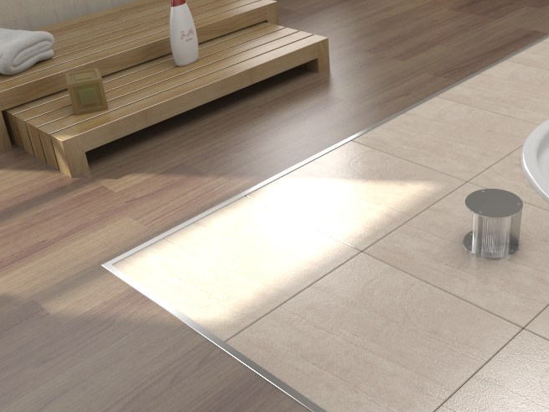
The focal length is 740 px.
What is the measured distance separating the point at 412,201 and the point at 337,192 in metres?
0.24

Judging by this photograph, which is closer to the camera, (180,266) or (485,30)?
(180,266)

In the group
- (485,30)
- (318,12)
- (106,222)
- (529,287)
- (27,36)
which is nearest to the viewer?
(529,287)

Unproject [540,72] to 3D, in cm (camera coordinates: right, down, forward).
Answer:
(110, -55, 303)

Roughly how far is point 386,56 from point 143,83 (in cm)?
112

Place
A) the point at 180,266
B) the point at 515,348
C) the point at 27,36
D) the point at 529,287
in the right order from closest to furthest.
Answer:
the point at 515,348
the point at 529,287
the point at 180,266
the point at 27,36

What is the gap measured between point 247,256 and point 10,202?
89 cm

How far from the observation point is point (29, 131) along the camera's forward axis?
268 cm

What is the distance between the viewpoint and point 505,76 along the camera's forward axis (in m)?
3.03

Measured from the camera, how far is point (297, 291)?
1.90m

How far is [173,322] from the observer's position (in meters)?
1.84

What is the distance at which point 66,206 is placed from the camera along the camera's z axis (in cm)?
240

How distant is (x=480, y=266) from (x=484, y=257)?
4 cm

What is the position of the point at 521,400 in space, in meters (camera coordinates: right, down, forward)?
(0.51, 0.40, 1.51)

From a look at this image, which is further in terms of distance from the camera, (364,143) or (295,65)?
(295,65)

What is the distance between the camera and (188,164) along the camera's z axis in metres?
2.58

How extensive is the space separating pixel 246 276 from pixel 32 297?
0.56 m

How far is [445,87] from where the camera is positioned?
298cm

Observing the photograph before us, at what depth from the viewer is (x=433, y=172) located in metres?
2.38

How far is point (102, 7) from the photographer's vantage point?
12.2 feet

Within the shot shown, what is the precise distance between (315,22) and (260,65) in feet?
3.33

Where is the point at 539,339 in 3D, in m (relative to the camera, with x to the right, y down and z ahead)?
(0.60, 0.30, 1.66)

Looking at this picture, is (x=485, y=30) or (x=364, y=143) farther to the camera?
(x=485, y=30)
